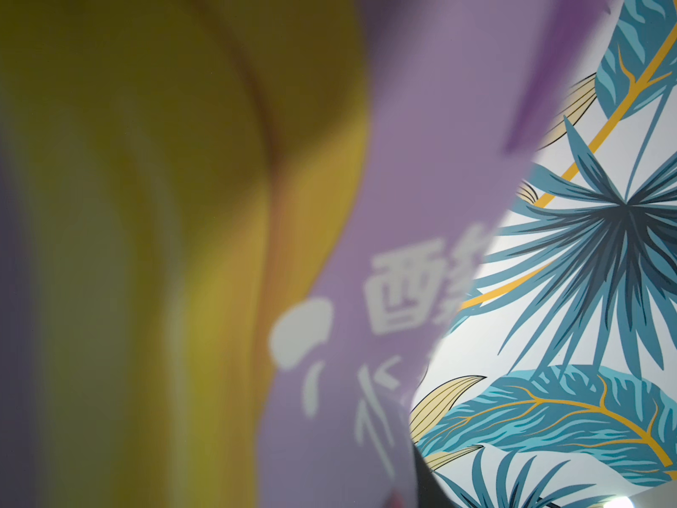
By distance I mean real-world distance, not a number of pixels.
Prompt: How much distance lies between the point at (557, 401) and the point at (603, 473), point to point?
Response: about 18.7cm

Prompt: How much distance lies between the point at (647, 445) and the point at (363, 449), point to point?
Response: about 83.9cm

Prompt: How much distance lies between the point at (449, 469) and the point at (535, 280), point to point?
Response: about 43.2cm

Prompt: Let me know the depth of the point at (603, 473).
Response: about 61.6cm

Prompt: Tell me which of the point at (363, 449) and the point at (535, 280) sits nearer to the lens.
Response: the point at (363, 449)

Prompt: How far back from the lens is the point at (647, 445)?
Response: about 58.9cm

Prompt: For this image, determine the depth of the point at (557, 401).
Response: about 58.0cm

